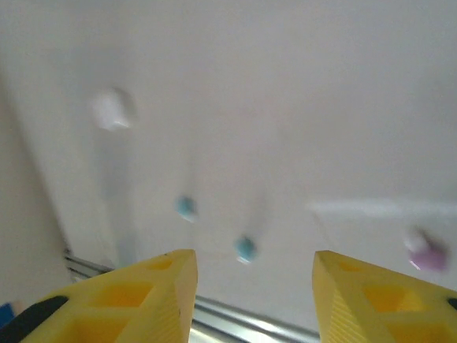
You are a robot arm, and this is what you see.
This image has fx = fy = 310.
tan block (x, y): Not found.
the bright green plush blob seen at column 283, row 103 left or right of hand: Not visible.
